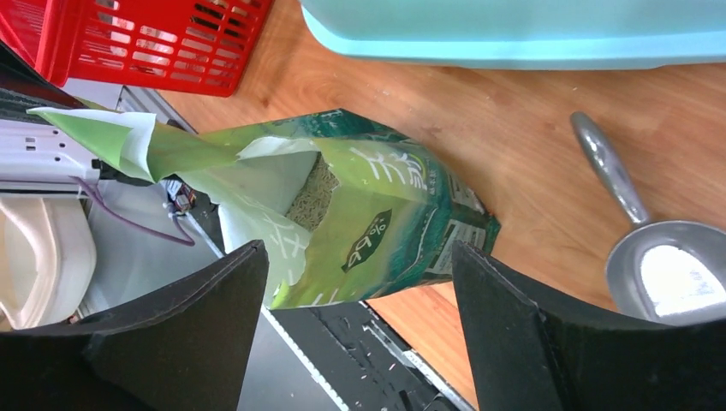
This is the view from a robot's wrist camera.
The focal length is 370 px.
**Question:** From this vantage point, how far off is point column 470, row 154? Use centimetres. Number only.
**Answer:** 36.4

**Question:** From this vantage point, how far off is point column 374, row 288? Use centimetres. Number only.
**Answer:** 22.8

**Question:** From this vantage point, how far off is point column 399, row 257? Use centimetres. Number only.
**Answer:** 23.2

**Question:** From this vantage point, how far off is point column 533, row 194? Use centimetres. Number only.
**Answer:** 33.2

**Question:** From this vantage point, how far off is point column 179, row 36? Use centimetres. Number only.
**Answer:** 44.2

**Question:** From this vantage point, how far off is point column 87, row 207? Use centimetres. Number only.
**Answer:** 85.6

